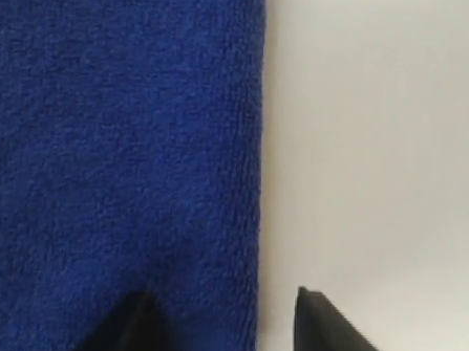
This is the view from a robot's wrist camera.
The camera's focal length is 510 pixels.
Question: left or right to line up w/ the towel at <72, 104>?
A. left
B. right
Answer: A

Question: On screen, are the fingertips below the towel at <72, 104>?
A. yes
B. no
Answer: A

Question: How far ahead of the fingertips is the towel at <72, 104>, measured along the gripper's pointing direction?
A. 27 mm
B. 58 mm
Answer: A

